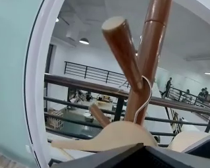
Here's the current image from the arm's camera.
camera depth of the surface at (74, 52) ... 707 cm
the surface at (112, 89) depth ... 95 cm
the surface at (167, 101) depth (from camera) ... 90 cm
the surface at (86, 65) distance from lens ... 705 cm
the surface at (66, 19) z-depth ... 380 cm
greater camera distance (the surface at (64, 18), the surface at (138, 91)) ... The surface at (64, 18)
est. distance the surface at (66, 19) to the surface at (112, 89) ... 419 cm
